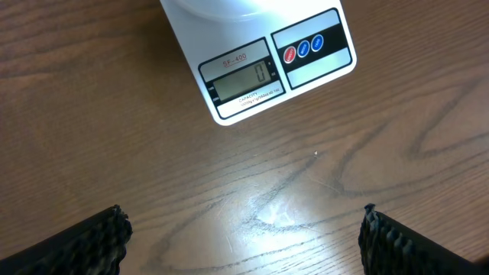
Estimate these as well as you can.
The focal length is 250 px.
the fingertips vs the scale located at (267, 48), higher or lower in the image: Lower.
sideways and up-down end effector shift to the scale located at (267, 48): Right by 20 millimeters / up by 45 millimeters.
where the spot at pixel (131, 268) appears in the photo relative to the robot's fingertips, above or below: Below.
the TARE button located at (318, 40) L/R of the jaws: Right.
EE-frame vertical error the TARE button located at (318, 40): Up by 52 millimeters.
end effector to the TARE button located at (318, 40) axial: 179 millimeters.
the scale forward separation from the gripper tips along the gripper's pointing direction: 171 millimeters.
